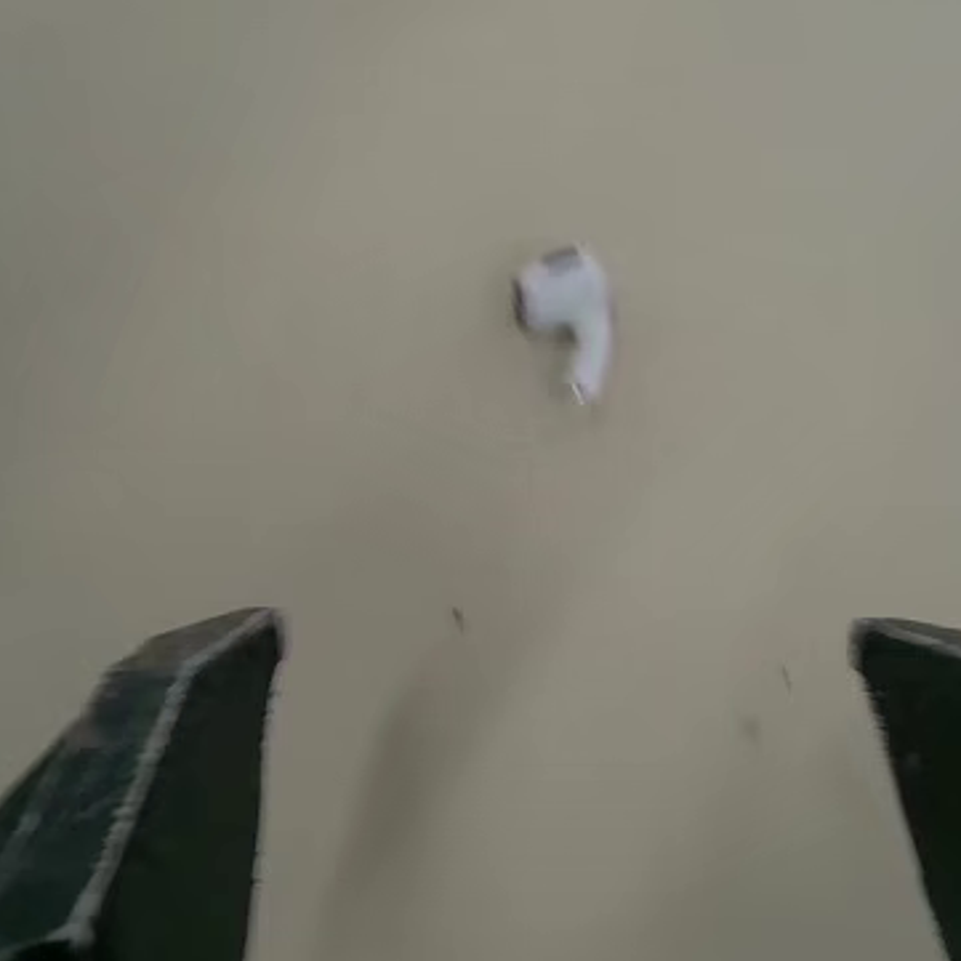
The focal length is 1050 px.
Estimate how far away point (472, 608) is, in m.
0.146
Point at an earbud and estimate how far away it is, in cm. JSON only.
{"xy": [565, 310], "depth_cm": 17.3}
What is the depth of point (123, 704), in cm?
7.3
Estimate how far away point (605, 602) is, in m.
0.148
